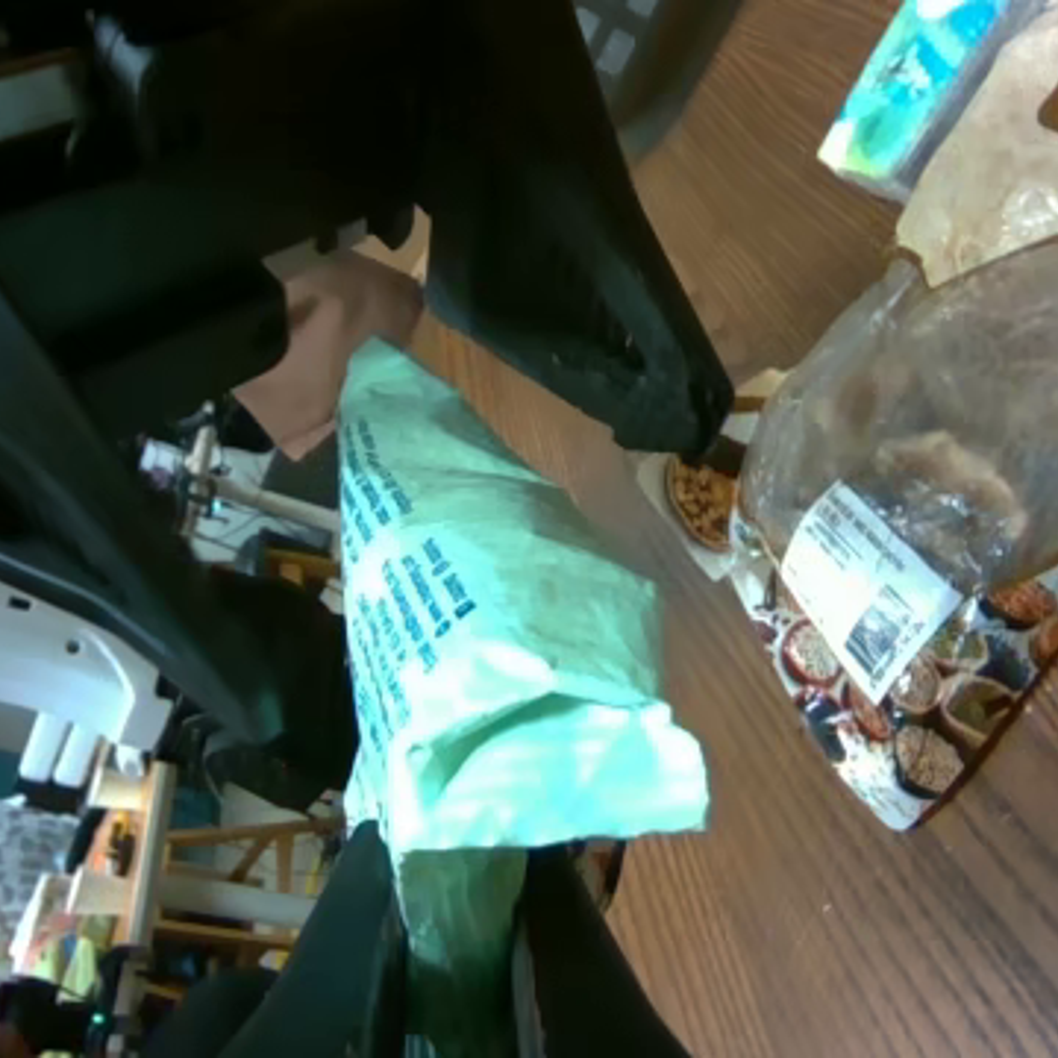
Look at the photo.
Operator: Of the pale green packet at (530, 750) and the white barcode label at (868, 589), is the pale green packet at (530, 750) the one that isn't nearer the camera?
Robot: No
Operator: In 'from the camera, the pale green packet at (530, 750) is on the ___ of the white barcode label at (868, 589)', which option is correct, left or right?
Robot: Left
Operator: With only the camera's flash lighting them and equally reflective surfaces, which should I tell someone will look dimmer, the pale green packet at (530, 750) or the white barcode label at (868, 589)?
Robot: The white barcode label
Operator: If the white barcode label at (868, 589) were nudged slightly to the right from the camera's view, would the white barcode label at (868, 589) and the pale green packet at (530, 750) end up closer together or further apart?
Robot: Further apart
